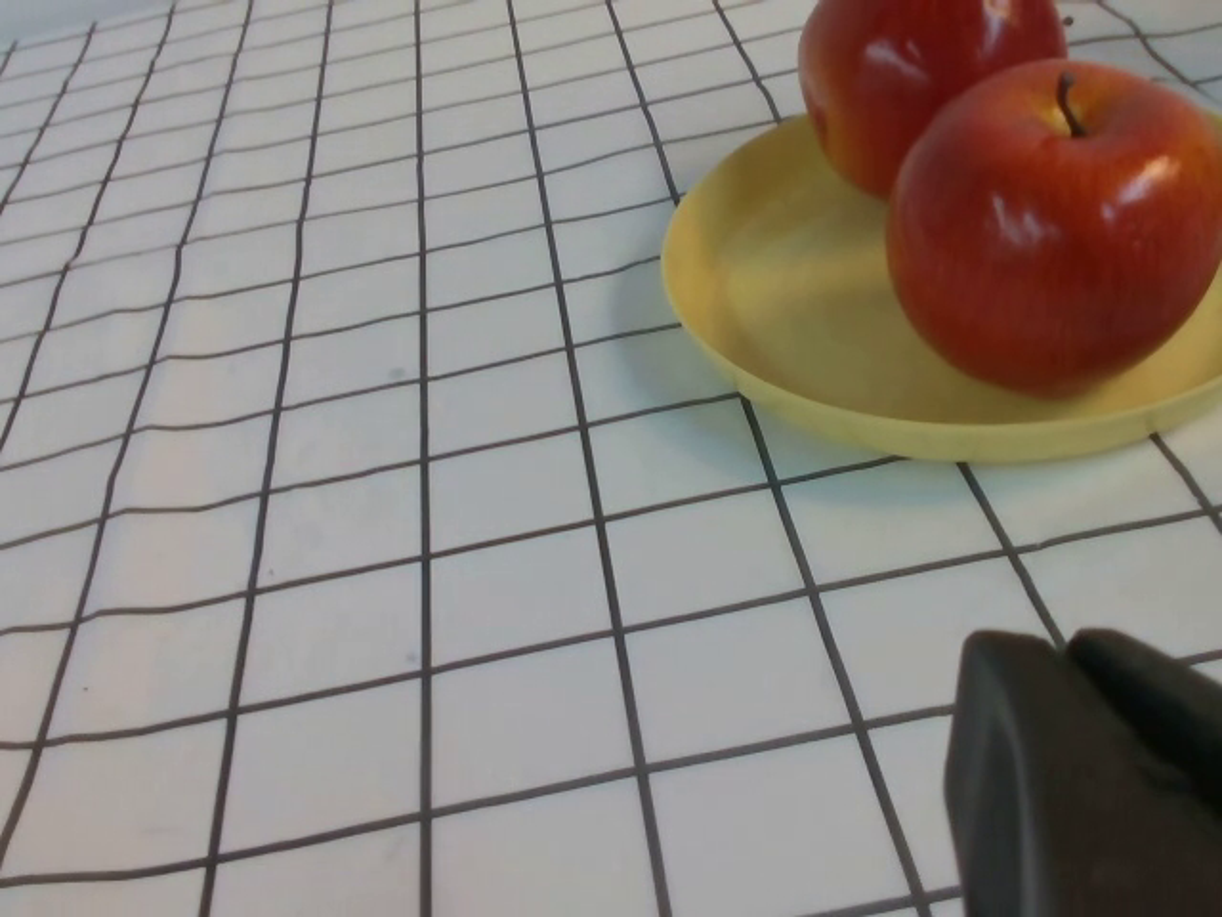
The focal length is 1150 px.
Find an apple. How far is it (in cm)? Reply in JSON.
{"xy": [1054, 220], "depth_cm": 25.8}
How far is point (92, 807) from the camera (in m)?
0.272
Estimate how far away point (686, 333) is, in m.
0.361
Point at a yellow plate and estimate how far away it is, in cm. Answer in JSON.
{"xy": [774, 256], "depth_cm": 37.8}
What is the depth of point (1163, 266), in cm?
25.8
